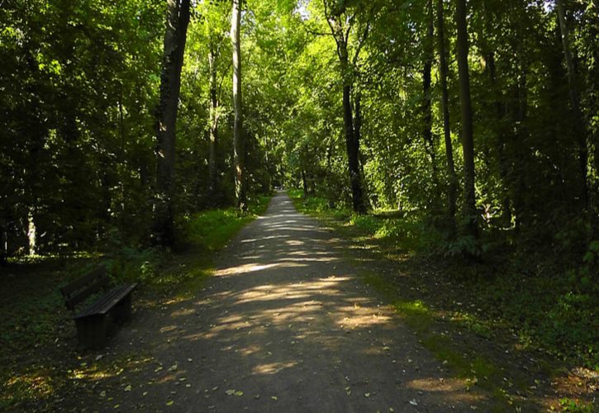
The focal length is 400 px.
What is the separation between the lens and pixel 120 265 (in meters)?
8.40

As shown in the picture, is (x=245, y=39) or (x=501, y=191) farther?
(x=245, y=39)

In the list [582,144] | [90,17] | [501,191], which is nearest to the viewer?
[582,144]

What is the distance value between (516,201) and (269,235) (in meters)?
7.74

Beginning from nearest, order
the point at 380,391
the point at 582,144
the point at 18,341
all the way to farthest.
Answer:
the point at 380,391
the point at 18,341
the point at 582,144

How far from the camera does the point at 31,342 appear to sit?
17.8 feet

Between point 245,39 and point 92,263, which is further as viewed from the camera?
point 245,39

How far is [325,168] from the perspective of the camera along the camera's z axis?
24.9 meters

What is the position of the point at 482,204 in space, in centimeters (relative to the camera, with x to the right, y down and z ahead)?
(415, -5, 899)

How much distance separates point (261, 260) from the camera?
9.66m

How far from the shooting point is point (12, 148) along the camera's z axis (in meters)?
8.40

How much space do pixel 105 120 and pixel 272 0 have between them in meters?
12.3

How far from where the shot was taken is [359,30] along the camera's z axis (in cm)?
1642

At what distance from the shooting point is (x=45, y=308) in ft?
22.0

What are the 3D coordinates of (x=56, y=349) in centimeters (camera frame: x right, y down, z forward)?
(-321, 190, 523)

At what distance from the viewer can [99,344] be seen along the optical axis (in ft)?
17.4

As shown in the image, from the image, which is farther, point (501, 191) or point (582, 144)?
point (501, 191)

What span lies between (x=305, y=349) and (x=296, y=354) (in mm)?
158

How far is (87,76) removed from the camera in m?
10.3

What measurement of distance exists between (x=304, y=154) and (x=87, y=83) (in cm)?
1907

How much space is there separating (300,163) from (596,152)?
78.0ft

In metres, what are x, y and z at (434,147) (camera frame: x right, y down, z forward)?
(4.52, -1.97, 13.18)

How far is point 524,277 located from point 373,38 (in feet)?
29.0
